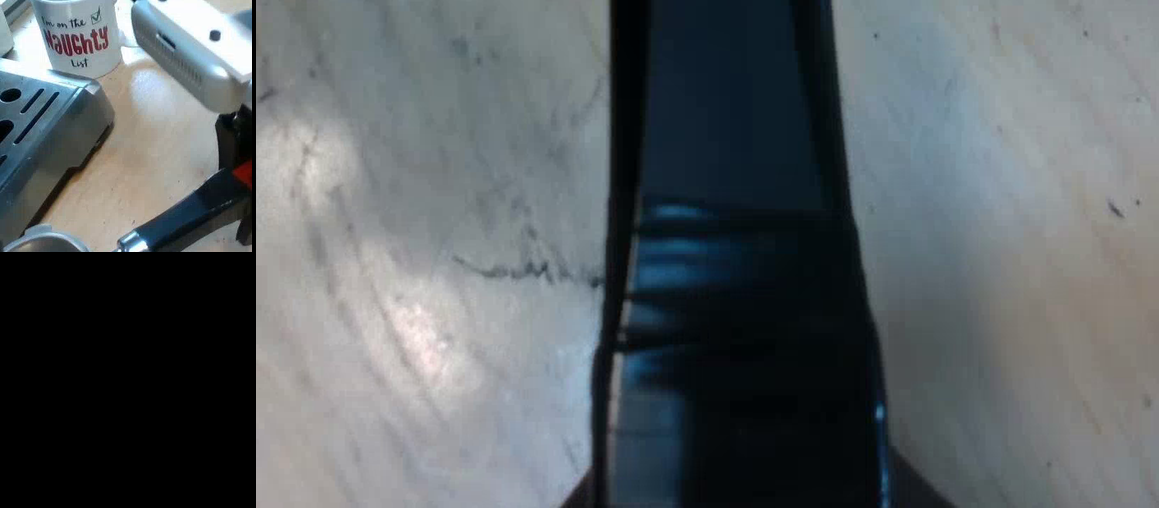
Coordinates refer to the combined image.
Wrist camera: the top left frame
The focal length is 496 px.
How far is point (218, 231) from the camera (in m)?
0.390
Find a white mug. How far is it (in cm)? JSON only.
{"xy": [79, 18], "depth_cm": 48.3}
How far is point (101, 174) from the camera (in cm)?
44.4
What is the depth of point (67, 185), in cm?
43.9
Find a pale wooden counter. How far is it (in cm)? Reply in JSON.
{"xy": [177, 149], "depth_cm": 45.6}
